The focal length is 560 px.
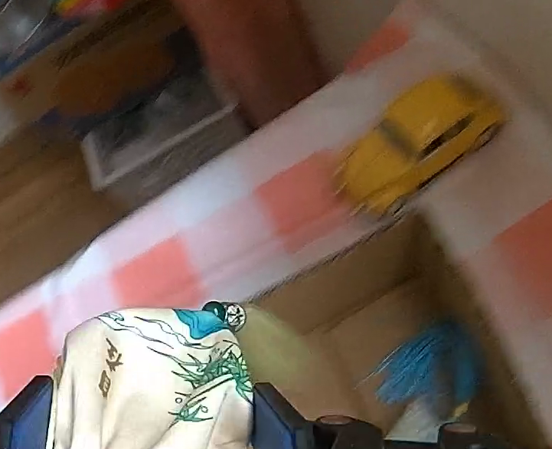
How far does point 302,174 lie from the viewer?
37.2cm

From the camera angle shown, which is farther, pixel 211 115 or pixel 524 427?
pixel 211 115

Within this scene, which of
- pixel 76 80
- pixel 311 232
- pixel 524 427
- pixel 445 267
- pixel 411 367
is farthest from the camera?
pixel 76 80

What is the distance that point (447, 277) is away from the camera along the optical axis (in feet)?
0.867

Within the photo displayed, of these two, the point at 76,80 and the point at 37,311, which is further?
the point at 76,80

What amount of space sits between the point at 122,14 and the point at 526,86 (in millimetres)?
675

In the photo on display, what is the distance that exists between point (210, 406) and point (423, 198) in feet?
0.790

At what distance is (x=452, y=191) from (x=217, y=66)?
640 millimetres

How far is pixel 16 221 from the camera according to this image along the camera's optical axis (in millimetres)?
1170

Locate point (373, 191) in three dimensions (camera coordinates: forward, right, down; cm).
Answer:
(33.1, 5.8, -1.9)

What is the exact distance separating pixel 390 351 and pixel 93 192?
969 mm

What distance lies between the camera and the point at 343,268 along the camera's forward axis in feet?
0.899

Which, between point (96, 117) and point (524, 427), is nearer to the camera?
point (524, 427)

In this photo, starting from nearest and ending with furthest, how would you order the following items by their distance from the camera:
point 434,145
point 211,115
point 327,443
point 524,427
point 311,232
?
point 327,443 < point 524,427 < point 434,145 < point 311,232 < point 211,115

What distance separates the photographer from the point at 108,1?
818 mm

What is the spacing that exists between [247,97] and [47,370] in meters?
0.625

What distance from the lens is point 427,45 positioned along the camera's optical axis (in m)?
0.395

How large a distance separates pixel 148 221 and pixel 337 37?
1.422 ft

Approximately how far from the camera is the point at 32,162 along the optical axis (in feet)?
4.032

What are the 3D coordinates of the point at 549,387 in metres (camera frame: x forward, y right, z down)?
(0.270, 0.149, 0.081)

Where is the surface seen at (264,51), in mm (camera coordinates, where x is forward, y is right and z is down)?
(813, -10, -252)

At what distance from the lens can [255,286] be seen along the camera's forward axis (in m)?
0.345

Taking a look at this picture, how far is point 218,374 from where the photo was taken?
5.46 inches
